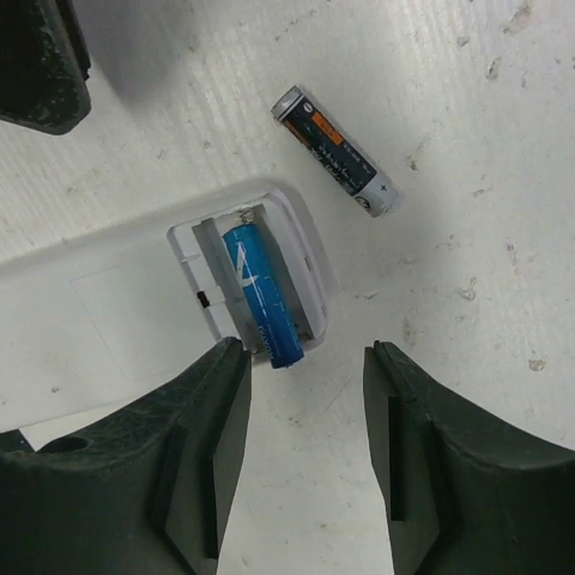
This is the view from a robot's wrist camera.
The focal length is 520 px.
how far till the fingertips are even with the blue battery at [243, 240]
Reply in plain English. Only counting the approach direction, the blue battery is forward of the fingertip plane by 22 mm.
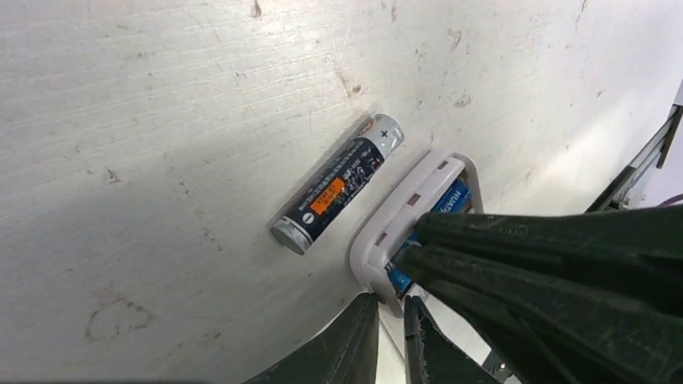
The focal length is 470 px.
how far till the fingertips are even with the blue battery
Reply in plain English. Only counting the approach direction, the blue battery is forward of the fingertip plane by 31 mm.
